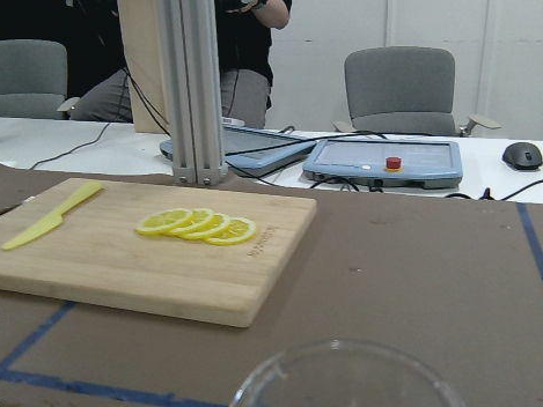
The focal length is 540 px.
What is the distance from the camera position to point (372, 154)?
1.076 meters

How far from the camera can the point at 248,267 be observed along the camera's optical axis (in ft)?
1.538

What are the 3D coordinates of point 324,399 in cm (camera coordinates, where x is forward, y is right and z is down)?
(32.4, 3.3, 12.0)

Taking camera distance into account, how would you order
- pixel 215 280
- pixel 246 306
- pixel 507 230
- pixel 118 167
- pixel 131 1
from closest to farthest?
pixel 246 306 < pixel 215 280 < pixel 507 230 < pixel 118 167 < pixel 131 1

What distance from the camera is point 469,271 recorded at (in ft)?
1.592

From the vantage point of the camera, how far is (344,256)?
519mm

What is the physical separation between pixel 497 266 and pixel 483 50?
2.101 m

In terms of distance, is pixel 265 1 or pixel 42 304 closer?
pixel 42 304

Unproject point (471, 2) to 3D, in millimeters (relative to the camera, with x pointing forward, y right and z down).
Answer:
(2268, 857, -860)

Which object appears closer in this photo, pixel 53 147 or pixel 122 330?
pixel 122 330

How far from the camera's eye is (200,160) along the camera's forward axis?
690 mm

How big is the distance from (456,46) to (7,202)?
2138mm

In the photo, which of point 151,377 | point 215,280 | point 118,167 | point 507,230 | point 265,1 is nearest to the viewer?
point 151,377

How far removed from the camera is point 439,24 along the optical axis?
7.651 feet

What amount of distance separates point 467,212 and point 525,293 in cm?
17.7

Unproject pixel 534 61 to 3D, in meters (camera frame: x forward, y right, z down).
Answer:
(2.292, 1.144, -0.618)

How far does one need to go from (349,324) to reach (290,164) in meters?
0.724

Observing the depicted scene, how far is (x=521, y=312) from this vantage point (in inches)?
16.60

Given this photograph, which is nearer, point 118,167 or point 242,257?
point 242,257

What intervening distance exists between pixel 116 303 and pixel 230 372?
12.9cm

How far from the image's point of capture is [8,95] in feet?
8.611

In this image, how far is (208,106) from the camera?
0.661 meters

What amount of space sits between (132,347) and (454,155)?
0.820 meters
